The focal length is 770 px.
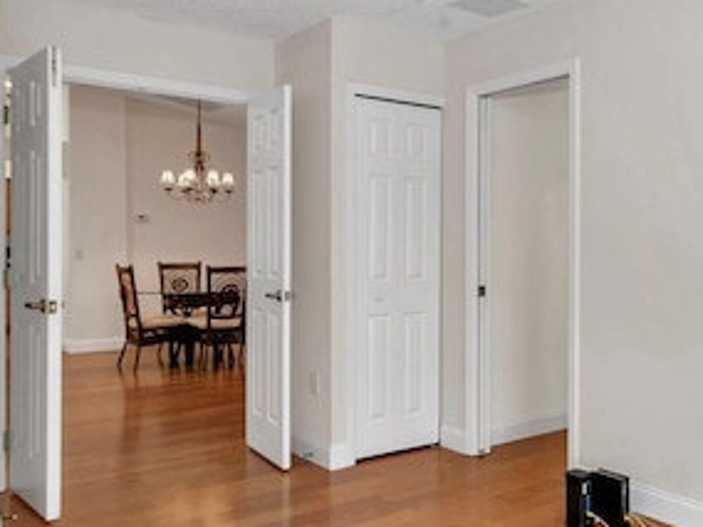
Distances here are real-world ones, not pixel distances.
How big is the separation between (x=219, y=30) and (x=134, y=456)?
2.60m

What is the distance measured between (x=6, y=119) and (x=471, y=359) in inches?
109

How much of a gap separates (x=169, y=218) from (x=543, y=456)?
6.77m

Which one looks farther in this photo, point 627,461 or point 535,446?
point 535,446

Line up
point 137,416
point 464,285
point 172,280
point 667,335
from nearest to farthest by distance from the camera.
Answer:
point 667,335, point 464,285, point 137,416, point 172,280

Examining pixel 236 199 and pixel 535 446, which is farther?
pixel 236 199

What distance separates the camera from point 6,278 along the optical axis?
14.1 ft

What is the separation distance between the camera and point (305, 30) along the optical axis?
471cm

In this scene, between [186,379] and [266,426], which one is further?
[186,379]

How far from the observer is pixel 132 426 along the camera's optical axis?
18.8 feet

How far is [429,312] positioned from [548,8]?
1.96 meters

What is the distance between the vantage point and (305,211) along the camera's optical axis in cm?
473

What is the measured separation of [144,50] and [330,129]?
113 cm

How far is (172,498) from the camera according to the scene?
4.13 metres

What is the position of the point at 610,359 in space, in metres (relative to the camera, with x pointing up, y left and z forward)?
(-0.48, -1.27, 3.61)

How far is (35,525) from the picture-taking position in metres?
3.83

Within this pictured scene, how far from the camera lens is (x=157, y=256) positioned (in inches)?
395

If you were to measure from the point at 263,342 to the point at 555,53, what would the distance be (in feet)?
7.78

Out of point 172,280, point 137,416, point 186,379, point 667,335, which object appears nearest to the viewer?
point 667,335

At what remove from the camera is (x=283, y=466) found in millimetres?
4475

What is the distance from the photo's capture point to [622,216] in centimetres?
351

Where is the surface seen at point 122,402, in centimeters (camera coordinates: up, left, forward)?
(-109, 173, 658)

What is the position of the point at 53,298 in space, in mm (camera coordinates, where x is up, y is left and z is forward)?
(-149, 1270, 3731)
